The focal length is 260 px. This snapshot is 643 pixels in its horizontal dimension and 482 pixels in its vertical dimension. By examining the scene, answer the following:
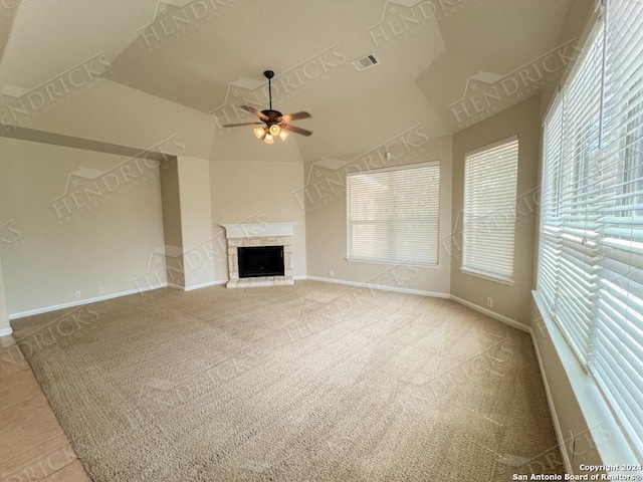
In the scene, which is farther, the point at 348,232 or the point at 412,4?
the point at 348,232

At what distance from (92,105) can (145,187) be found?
193 centimetres

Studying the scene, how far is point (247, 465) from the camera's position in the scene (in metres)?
1.56

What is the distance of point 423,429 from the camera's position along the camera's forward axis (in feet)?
5.90

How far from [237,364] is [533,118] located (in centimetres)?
427

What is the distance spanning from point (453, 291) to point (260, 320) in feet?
10.5

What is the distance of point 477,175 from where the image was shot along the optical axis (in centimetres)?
389

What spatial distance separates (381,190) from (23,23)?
15.5ft

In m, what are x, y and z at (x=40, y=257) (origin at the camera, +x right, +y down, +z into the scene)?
(-4.53, 0.27, 4.22)

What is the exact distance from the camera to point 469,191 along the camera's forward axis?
4.04 metres

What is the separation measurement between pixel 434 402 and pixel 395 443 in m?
0.55

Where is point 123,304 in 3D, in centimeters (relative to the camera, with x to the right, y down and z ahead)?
(-349, 112, 461)

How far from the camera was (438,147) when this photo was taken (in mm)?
4434

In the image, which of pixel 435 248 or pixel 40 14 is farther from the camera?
pixel 435 248

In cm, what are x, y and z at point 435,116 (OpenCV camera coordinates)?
(177, -192, 406)

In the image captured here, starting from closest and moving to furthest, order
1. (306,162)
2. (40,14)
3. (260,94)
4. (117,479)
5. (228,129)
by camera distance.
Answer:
1. (117,479)
2. (40,14)
3. (260,94)
4. (228,129)
5. (306,162)

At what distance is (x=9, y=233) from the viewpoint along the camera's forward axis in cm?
394

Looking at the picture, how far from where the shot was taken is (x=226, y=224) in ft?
19.0

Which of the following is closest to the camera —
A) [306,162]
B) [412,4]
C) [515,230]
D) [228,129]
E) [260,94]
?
[412,4]

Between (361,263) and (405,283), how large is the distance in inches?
39.0

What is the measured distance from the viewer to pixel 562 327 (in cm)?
197

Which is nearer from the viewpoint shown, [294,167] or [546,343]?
[546,343]

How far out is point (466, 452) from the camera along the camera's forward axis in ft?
5.29
